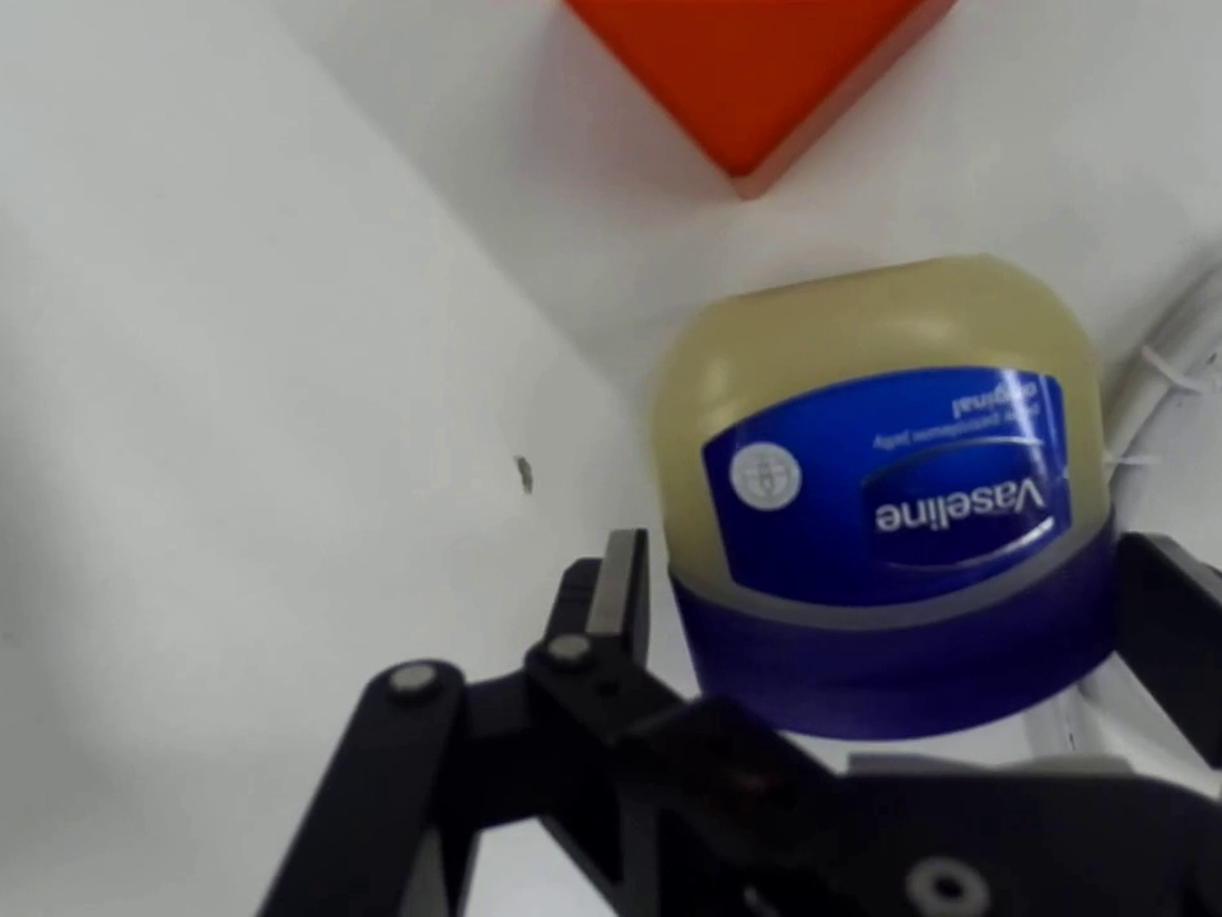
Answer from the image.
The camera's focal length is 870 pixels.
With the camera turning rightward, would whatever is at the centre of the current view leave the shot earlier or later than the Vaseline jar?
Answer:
earlier
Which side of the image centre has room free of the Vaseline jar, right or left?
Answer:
left
